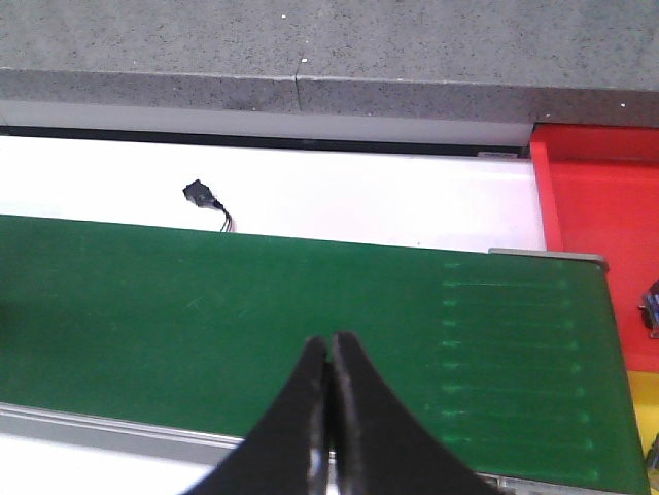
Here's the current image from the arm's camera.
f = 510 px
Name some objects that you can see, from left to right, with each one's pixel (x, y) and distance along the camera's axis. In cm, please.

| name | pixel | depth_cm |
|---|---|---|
| black cable connector | [196, 192] | 49.9 |
| green board | [514, 363] | 30.8 |
| yellow bin | [644, 386] | 34.6 |
| black plastic part | [647, 319] | 38.5 |

